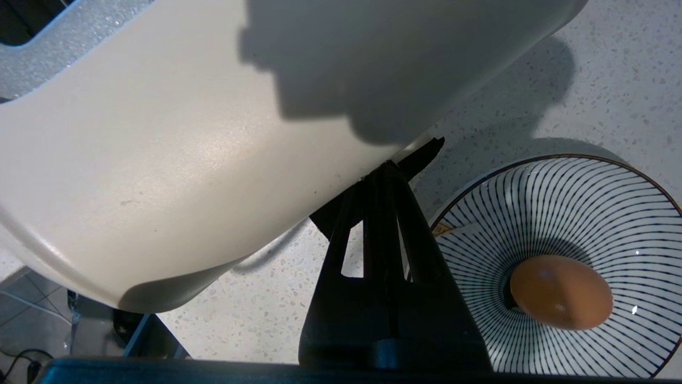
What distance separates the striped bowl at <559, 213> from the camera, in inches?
8.4 inches
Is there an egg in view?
Yes, there is a brown egg in view.
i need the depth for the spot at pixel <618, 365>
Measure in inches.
9.1 inches
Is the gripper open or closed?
The gripper looks closed, with its black fingers together.
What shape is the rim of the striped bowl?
Round
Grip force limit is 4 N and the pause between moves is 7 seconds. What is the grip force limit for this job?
4 N
